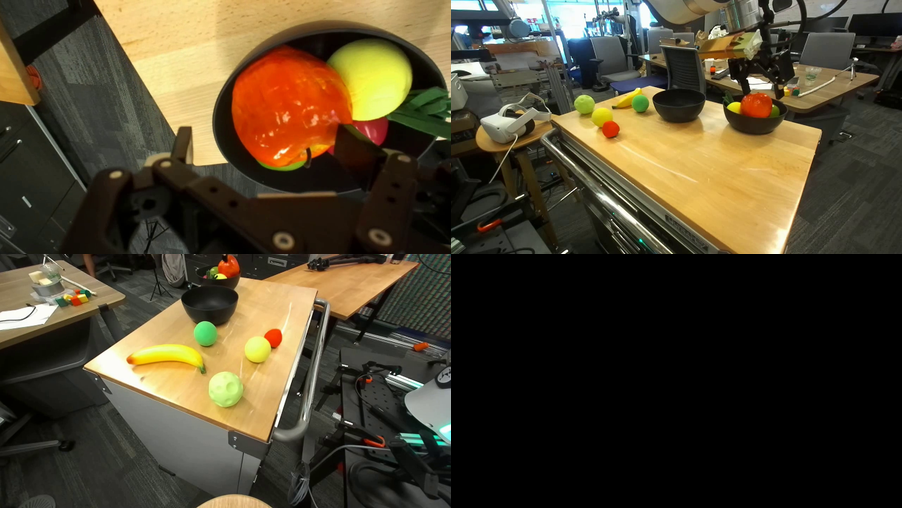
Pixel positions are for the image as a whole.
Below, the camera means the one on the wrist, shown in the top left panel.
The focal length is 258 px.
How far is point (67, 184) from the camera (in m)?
1.837
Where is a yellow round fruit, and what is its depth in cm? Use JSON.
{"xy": [373, 78], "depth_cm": 16.8}
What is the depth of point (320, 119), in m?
0.151
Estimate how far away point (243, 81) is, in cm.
17.5
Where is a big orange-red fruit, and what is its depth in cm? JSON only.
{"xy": [289, 102], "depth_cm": 15.3}
